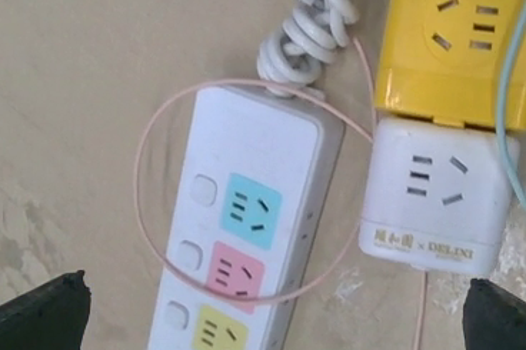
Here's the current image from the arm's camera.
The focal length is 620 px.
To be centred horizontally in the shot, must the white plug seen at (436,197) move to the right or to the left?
Left
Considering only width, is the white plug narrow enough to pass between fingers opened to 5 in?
Yes
